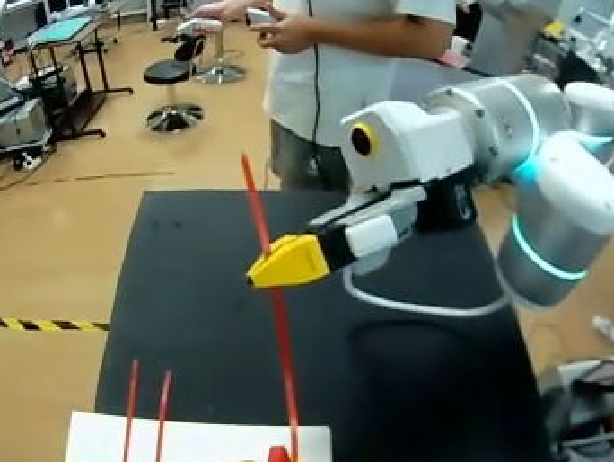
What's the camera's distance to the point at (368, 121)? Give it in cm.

about 26.9 centimetres

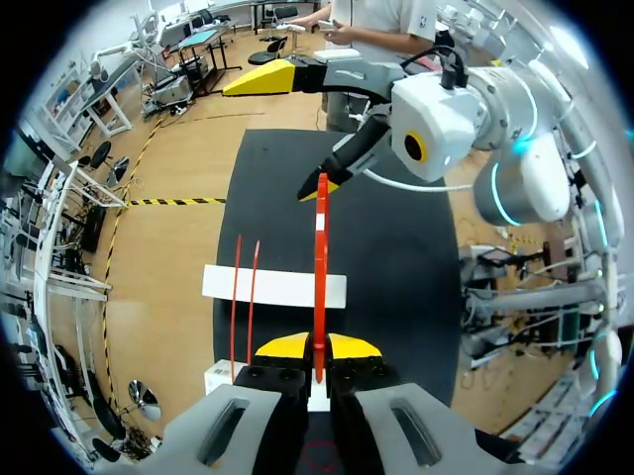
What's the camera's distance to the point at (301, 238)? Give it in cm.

about 51.7 centimetres

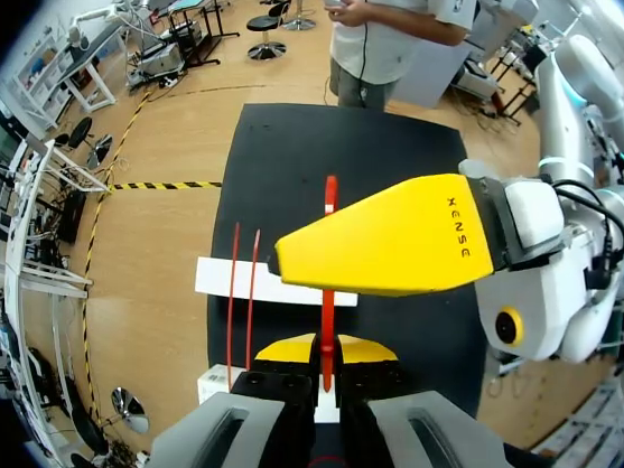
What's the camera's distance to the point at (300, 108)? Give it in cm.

about 60.9 centimetres

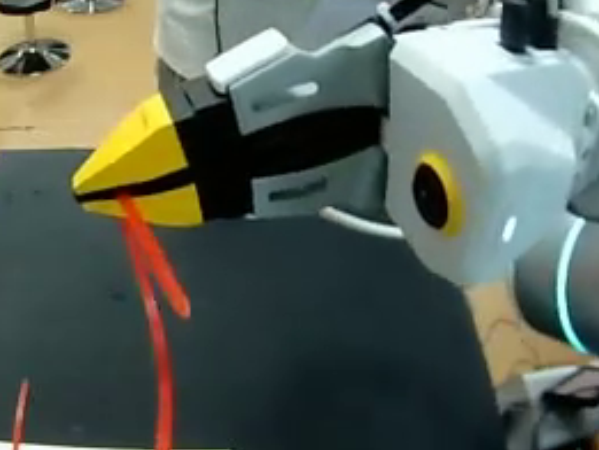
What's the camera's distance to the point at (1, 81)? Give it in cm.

about 188.4 centimetres

